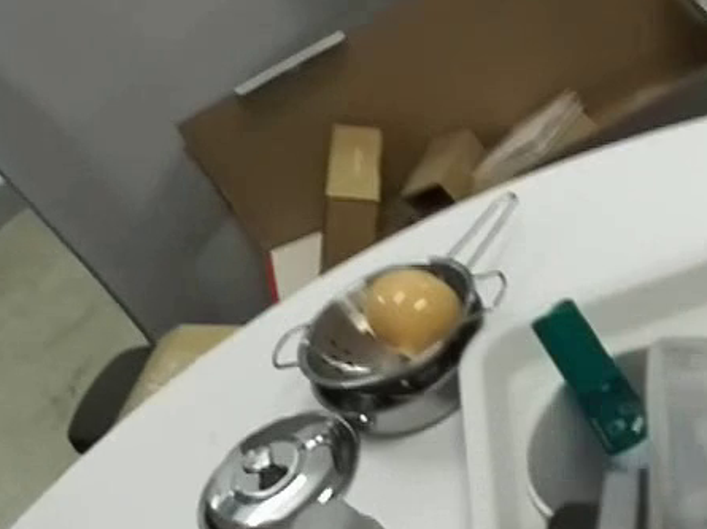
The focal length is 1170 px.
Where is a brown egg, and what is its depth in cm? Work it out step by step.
Position in the image: (412, 301)
Edge pixels: (373, 332), (447, 283)
Size in the image = √((447 - 373)² + (332 - 283)²) = 89 px
Physical size ≈ 4.7 cm
Distance = focal length · physical size / size in the image = 1170 · 4.7 / 89 = 61.8 cm
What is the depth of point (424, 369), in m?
0.60
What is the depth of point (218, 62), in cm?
107.0
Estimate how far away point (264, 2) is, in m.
1.10
